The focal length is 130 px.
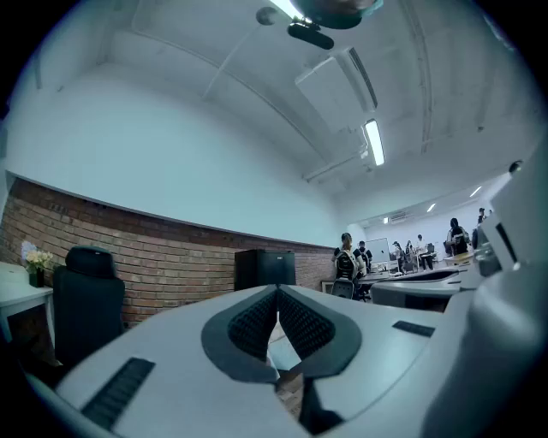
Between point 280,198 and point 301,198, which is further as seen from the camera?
point 301,198

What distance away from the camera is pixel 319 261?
251.6 centimetres

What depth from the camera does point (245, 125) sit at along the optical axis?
170.0 centimetres

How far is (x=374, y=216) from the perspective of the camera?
2.98 meters

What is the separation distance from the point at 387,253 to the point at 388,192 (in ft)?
7.90

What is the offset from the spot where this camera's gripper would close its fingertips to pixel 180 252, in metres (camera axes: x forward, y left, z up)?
(0.796, 0.796, -0.215)

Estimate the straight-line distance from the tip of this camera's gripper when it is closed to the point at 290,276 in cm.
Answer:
105.9

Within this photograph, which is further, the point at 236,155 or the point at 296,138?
the point at 296,138

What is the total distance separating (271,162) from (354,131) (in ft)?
4.55

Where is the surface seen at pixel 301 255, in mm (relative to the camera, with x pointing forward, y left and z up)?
(2107, -430, -590)

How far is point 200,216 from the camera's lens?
3.261 feet

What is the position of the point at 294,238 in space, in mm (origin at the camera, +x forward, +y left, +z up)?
(1875, -276, -265)

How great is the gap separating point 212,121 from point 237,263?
5.517 ft

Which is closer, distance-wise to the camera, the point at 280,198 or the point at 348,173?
the point at 280,198

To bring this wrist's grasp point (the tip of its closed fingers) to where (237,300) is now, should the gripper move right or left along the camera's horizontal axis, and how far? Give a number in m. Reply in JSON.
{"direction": "left", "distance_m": 0.036}

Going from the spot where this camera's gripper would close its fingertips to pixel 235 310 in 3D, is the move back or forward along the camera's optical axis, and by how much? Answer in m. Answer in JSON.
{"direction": "back", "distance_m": 0.038}

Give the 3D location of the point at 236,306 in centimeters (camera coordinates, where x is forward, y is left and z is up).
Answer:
(7.7, 2.7, -5.9)

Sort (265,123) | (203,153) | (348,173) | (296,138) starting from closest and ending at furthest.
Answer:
(203,153) < (265,123) < (296,138) < (348,173)

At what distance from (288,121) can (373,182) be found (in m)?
2.84

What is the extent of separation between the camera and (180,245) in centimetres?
92.3

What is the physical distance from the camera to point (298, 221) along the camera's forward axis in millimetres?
2040

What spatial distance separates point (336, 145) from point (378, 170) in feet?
5.61

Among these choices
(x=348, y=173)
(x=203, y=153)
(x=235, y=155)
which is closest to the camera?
(x=203, y=153)

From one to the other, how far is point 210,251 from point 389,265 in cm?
532.2

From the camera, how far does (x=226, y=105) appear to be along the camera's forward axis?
1440 millimetres

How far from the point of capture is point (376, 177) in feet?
9.66

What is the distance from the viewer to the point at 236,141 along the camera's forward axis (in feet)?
4.91
